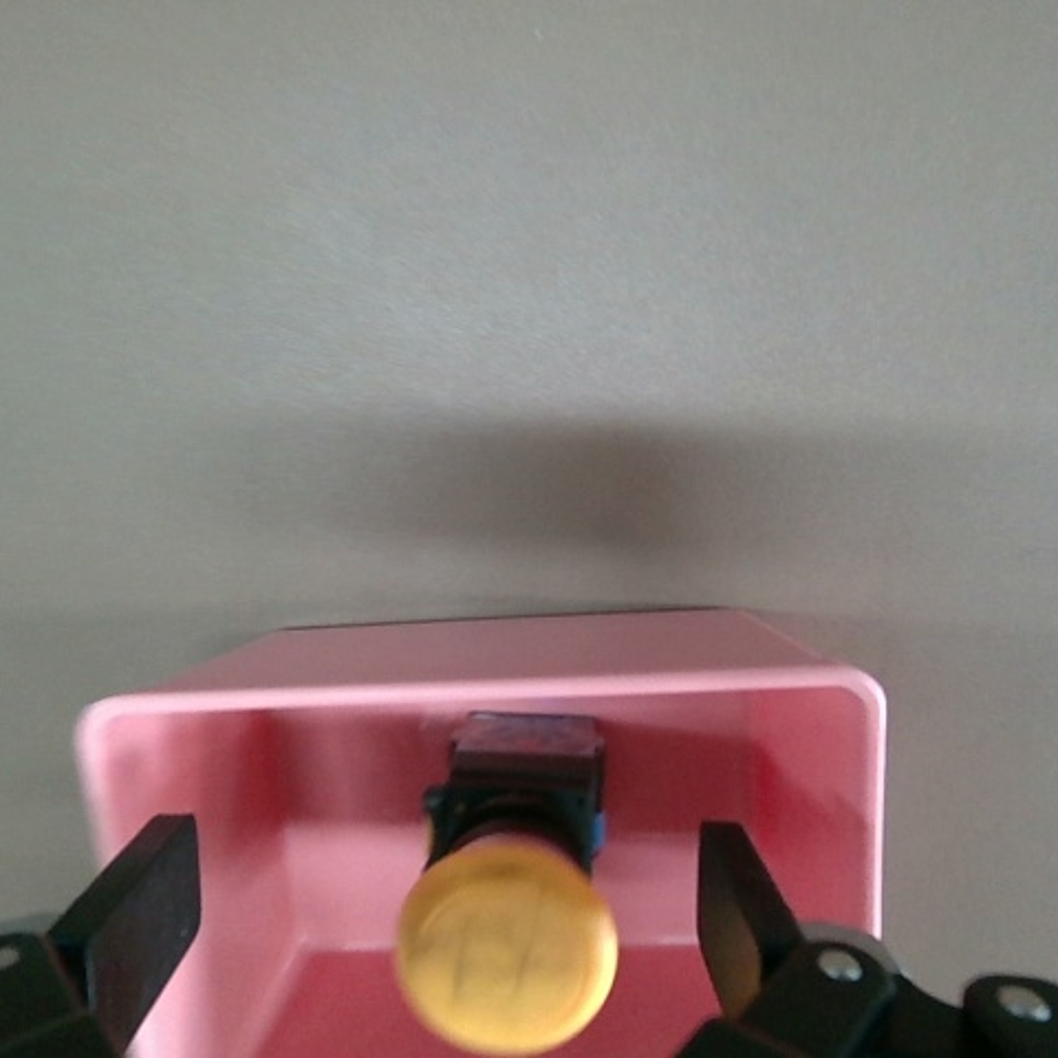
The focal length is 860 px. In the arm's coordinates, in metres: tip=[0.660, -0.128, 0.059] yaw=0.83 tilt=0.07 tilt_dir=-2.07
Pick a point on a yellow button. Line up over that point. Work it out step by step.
Yellow button: at (510, 942)
Where the gripper would land: (456, 842)
Error right in the picture ≈ 0.012 m
Error up in the picture ≈ -0.008 m
Picture right, in the arm's axes = (cos(yaw), sin(yaw)) = (cos(0.83), sin(0.83)) = (0.675, 0.738)
Picture up, in the arm's axes = (-sin(yaw), cos(yaw)) = (-0.738, 0.675)
Move = error right · picture right + error up · picture up = 0.012 · (0.675, 0.738) + (-0.008) · (-0.738, 0.675) = (0.014, 0.003) m
Goal = tip + move = (0.660, -0.128) + (0.014, 0.003) = (0.674, -0.125) m
Distance to move = √(0.014² + 0.003²) = 0.014 m
Lined up before the move (within 0.02 m)? 0.014 < 0.02, so yes
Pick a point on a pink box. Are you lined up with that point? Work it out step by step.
Pink box: at (303, 743)
Where the gripper would land: (456, 842)
Error right in the picture ≈ -0.048 m
Error up in the picture ≈ -0.004 m
Picture right, in the arm's axes = (cos(yaw), sin(yaw)) = (cos(0.83), sin(0.83)) = (0.675, 0.738)
Picture up, in the arm's axes = (-sin(yaw), cos(yaw)) = (-0.738, 0.675)
Move = error right · picture right + error up · picture up = -0.048 · (0.675, 0.738) + (-0.004) · (-0.738, 0.675) = (-0.029, -0.038) m
Goal = tip + move = (0.660, -0.128) + (-0.029, -0.038) = (0.631, -0.166) m
Distance to move = √((-0.029)² + (-0.038)²) = 0.048 m
Lined up (within 0.02 m)? 0.048 ≥ 0.02, so no
